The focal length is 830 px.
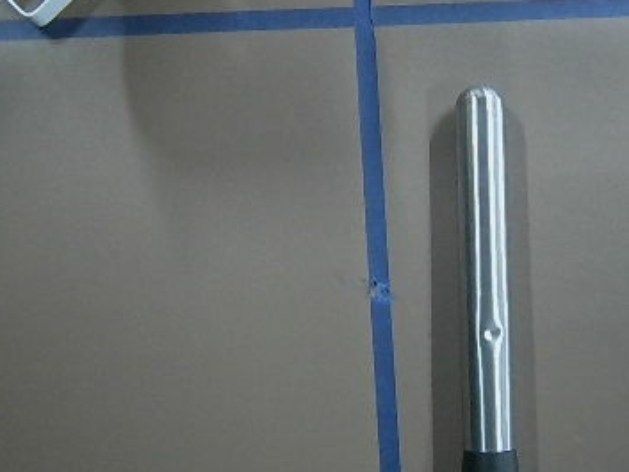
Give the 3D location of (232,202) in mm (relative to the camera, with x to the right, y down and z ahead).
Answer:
(-39, -16, 407)

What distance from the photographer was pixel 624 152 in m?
0.400

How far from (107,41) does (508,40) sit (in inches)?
7.61

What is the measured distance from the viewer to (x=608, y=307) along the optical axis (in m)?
0.394

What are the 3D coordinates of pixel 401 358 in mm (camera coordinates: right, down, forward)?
(42, 59, 396)

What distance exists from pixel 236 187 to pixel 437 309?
0.113 meters

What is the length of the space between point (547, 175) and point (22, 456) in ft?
0.935

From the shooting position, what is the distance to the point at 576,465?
0.388 meters

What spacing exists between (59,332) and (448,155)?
204 millimetres

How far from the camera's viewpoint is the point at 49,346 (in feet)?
1.330

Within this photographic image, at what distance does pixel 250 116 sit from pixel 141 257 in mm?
85

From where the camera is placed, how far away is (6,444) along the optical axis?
0.402 metres

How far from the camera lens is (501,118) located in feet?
1.287

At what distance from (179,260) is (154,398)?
0.218 ft

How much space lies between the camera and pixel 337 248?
0.403m

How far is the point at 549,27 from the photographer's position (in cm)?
40.7

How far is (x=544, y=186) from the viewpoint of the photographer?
15.77 inches

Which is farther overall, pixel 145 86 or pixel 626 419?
pixel 145 86

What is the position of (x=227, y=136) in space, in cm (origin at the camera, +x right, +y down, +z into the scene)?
(-4.1, -4.8, 41.0)
